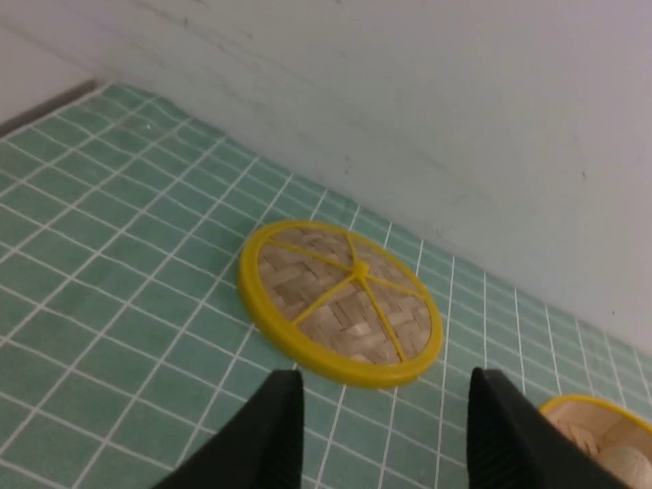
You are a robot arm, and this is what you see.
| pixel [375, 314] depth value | 571 mm |
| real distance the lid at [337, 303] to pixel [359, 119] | 289 mm |
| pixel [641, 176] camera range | 723 mm |
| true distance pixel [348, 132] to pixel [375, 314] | 285 mm |
